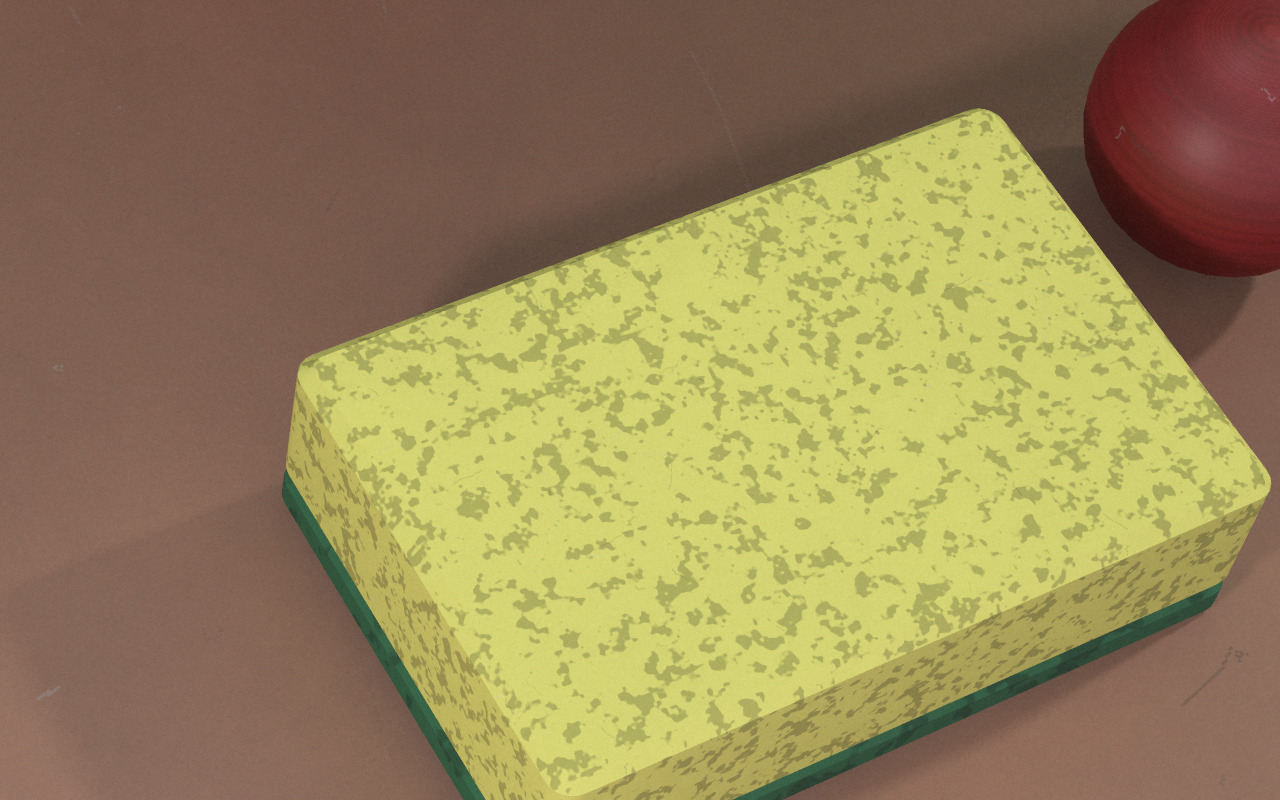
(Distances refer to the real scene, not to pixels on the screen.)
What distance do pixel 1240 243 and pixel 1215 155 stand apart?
1.5cm

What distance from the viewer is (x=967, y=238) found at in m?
0.53

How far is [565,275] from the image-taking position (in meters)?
0.52

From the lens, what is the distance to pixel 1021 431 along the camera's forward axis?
51.4cm

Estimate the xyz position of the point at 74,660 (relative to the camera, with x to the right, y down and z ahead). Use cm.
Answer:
(-7.4, 3.4, 50.9)

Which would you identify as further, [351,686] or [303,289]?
[303,289]

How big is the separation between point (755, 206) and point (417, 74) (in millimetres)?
69

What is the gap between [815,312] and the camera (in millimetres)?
520

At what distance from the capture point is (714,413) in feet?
1.67

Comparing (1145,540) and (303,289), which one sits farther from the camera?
(303,289)

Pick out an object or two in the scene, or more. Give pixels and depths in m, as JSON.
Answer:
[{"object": "sponge", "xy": [768, 482], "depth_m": 0.503}]

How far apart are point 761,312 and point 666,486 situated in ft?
0.10

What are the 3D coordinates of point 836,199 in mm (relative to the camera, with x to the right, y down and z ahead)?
(27, -27, 532)

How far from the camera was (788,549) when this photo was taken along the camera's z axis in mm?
498

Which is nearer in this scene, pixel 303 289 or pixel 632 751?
pixel 632 751

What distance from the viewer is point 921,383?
516mm

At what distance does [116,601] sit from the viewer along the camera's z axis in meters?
0.52

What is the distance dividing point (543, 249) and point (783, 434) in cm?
6.6
